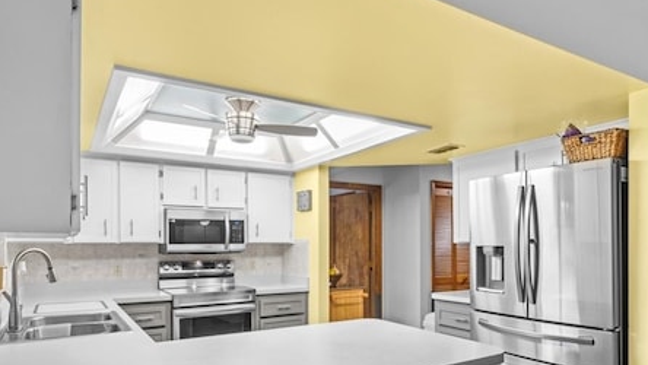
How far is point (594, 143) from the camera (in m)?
2.517
